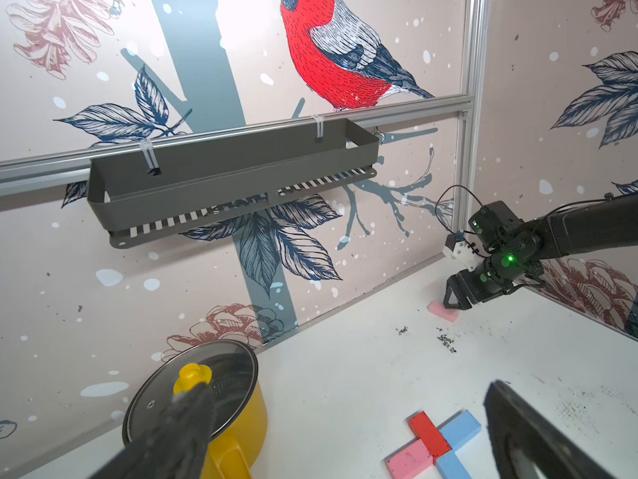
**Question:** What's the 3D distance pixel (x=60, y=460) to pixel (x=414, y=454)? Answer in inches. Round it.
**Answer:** About 22 in.

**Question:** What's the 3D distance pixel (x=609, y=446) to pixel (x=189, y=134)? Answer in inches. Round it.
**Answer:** About 31 in.

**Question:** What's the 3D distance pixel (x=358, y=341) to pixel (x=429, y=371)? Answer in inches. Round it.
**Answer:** About 6 in.

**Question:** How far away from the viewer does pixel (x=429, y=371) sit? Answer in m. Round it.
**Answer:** About 0.50 m.

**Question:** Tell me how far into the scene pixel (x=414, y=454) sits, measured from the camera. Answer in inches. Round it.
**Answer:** About 15 in.

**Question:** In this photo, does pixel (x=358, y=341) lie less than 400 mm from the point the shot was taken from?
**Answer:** No.

